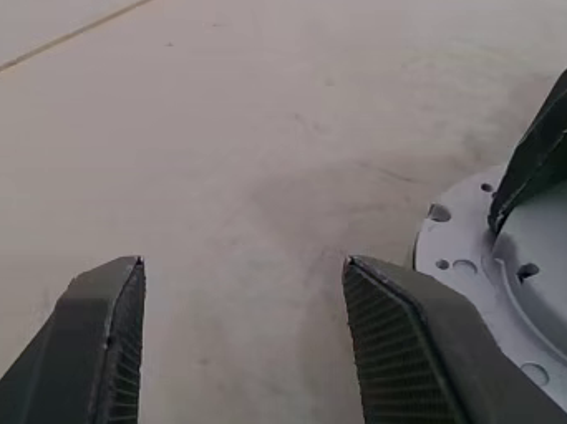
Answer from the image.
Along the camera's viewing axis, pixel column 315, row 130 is 23.3 cm out.
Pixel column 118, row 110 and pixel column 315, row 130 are 7.1 cm apart.
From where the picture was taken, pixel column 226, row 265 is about 18.3 cm away.
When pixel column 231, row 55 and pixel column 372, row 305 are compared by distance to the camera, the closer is pixel column 372, row 305.
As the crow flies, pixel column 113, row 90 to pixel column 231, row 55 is 5.2 cm.
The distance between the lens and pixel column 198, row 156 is 21.8 cm.
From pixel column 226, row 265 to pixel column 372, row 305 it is 8.8 cm.
